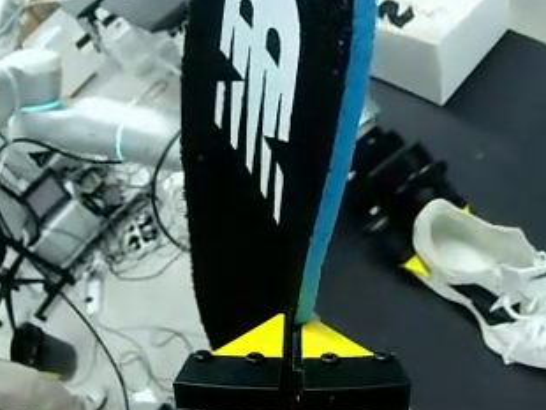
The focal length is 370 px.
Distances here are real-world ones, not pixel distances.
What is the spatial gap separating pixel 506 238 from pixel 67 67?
3833 mm

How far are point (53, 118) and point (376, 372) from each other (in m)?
0.600

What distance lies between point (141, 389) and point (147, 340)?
0.225 m

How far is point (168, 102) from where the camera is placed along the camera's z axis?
2464 millimetres

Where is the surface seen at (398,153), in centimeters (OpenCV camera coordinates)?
(15.2, -6.1, 43.1)

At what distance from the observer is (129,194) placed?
1.924 meters

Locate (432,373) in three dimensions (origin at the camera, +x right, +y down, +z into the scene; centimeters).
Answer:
(19.4, 21.3, 40.0)

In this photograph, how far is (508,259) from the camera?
1.215 ft

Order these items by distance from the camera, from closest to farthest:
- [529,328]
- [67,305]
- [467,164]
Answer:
[529,328] < [467,164] < [67,305]

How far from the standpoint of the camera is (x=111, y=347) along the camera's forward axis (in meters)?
1.551

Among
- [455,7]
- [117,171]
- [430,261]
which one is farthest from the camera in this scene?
[117,171]

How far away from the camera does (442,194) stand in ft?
1.457

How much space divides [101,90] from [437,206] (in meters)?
3.372

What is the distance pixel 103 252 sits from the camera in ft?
6.173

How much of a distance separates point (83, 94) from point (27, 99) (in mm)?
3231

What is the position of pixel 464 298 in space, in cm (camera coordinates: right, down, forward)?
(22.3, 11.3, 38.9)

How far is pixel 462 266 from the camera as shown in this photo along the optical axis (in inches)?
15.77

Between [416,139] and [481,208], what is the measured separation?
6.60 inches

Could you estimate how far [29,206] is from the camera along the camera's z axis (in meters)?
1.669

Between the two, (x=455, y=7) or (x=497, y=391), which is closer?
(x=497, y=391)

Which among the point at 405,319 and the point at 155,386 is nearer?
the point at 405,319

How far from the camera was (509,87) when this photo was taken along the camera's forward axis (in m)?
0.560

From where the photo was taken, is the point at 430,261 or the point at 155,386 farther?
the point at 155,386
